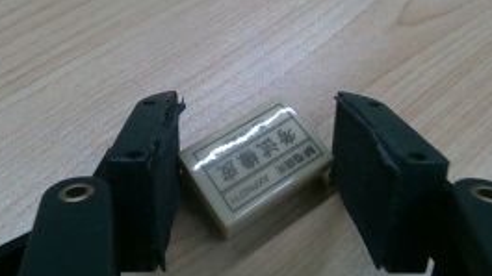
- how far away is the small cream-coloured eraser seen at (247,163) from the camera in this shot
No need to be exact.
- 10 centimetres
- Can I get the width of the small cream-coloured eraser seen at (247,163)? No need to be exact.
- 3 centimetres
